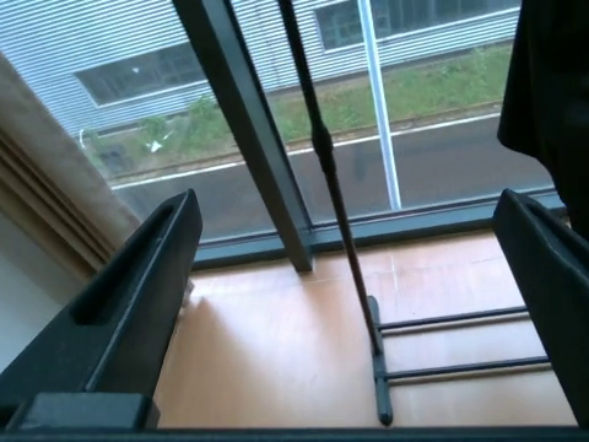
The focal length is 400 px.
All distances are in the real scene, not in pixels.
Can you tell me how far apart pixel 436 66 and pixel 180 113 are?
81.6 cm

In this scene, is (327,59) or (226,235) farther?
(226,235)

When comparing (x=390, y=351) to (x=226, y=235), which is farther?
(x=226, y=235)

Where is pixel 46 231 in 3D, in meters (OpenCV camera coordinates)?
(-0.754, 0.032, 1.252)

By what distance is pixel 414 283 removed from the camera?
1.435 metres

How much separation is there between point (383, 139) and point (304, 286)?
63.8 cm

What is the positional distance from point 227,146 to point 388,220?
0.694m

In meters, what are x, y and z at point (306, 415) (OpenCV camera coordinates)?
(0.036, 0.600, 1.219)

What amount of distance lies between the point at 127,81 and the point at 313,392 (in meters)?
1.132

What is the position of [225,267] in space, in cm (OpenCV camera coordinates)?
(-30.4, 20.3, 177.6)

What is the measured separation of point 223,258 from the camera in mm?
1749

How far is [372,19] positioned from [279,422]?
3.983 ft

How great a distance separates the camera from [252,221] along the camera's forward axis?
171.2 cm

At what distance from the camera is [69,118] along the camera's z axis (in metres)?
1.352

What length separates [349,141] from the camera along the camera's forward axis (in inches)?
54.28

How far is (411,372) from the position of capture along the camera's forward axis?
1199mm

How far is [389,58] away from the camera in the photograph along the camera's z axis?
3.785 feet

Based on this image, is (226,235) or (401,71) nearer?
(401,71)

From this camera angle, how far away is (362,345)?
52.42 inches

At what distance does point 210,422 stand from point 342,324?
534 millimetres

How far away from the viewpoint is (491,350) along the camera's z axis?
1.191 meters
